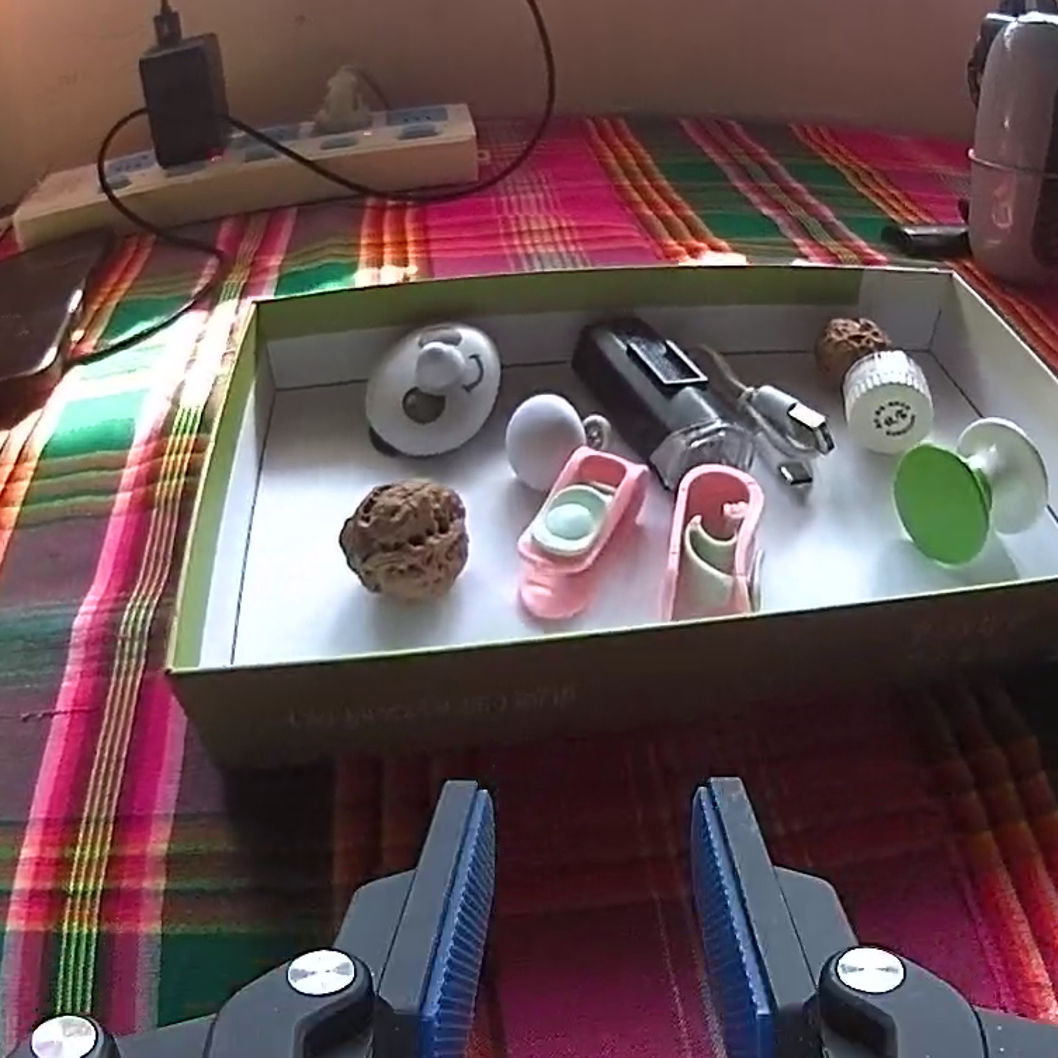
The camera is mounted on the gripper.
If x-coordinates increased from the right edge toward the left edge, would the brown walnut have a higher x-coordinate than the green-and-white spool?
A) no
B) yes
B
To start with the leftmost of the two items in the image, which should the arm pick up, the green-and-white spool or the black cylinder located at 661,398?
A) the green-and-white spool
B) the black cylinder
B
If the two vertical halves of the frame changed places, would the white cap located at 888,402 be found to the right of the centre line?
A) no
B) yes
A
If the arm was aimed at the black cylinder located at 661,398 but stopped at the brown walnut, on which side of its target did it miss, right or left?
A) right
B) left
B
